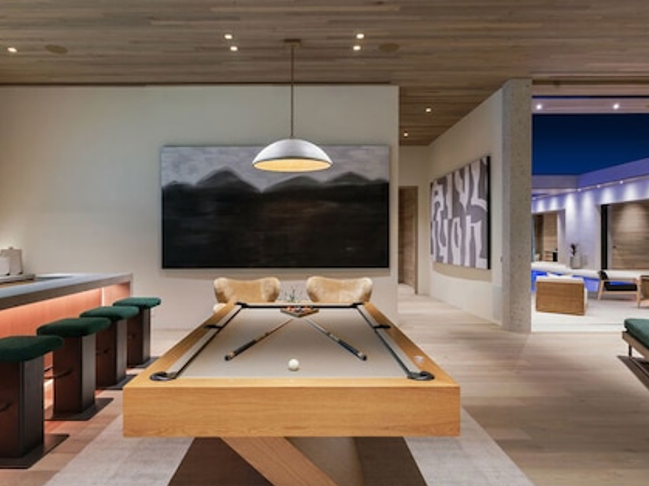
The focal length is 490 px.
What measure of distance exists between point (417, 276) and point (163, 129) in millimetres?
6498

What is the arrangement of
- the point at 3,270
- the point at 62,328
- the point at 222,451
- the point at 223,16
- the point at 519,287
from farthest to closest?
the point at 519,287, the point at 3,270, the point at 223,16, the point at 62,328, the point at 222,451

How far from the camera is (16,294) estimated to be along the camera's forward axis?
3.27 m

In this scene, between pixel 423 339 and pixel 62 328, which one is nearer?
pixel 62 328

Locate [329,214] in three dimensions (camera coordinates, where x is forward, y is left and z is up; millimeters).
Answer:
(6272, -49, 367)

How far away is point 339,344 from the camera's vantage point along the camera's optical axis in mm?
2465

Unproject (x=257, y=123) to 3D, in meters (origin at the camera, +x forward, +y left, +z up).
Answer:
(6.29, 0.87, 1.55)

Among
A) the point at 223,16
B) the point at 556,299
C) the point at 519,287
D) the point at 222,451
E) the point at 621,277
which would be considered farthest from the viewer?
the point at 621,277

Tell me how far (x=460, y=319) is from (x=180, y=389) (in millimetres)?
6347

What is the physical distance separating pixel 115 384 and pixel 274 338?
7.28 feet

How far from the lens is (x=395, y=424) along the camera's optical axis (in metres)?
1.67

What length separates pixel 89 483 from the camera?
244cm

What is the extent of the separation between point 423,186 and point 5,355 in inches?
359

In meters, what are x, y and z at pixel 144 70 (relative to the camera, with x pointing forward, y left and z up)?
(5.71, 2.13, 2.04)

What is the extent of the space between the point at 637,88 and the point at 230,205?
5.40m

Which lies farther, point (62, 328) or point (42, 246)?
point (42, 246)

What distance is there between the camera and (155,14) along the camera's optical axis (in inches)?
170

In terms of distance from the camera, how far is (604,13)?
4.48 meters

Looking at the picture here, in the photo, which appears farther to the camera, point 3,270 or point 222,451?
point 3,270

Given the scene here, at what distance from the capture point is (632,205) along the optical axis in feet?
45.9

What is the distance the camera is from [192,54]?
17.3ft

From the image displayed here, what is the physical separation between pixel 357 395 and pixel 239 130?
5.16m

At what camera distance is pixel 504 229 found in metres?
6.54
